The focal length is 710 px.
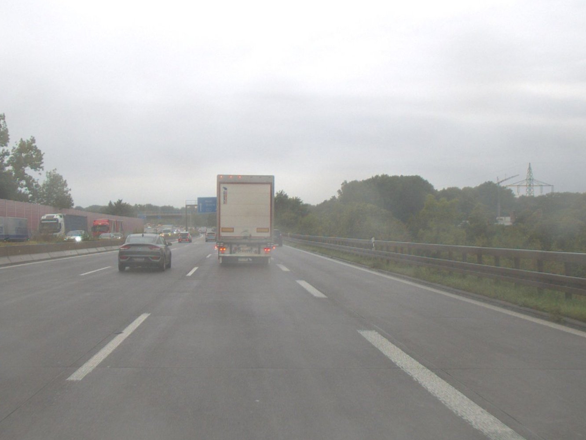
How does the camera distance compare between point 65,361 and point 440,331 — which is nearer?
point 65,361

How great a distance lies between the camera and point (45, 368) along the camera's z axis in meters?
7.94

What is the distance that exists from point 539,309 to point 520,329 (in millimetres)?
2666

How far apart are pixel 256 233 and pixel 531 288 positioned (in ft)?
53.8

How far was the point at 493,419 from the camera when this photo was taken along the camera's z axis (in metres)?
6.05

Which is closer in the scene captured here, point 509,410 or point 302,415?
point 302,415

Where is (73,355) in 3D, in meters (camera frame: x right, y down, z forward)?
(-2.77, 1.62, 8.82)

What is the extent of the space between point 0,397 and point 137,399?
1.31 meters

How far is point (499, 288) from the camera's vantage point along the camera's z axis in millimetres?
17406

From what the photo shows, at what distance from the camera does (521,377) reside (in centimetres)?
790

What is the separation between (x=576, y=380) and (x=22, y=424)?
5623mm

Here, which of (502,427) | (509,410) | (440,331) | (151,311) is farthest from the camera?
(151,311)

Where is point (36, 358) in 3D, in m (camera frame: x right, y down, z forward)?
(-3.13, 1.62, 8.52)

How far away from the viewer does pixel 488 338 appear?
35.5 feet

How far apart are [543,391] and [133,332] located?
630 centimetres

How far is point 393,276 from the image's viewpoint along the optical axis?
84.3 feet

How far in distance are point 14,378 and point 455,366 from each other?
5.06 metres

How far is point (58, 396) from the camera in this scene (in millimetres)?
6647

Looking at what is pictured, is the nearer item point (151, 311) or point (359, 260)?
point (151, 311)

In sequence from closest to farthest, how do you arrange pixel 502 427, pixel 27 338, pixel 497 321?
1. pixel 502 427
2. pixel 27 338
3. pixel 497 321

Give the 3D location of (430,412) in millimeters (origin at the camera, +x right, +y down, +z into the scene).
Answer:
(1214, 1622, 6333)

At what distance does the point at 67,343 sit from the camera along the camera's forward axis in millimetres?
9897

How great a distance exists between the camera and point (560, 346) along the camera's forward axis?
33.0 ft
